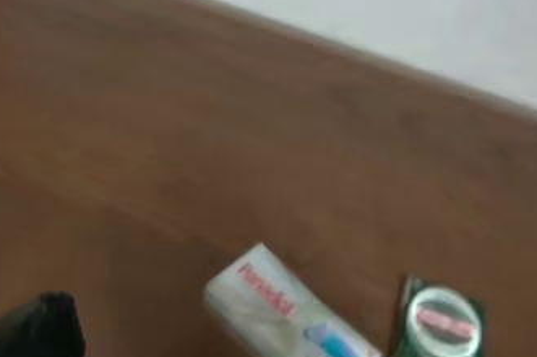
Tell me how to nudge the arm so it's aiming right at the white Panadol box @ (289, 328).
(a) 1.8 centimeters left, 20.4 centimeters up
(b) 1.8 centimeters left, 20.4 centimeters down
b
Camera-to-white Panadol box @ (289, 328) range?
(a) 35.3 centimeters
(b) 49.6 centimeters
(c) 69.6 centimeters
(d) 25.2 centimeters
a
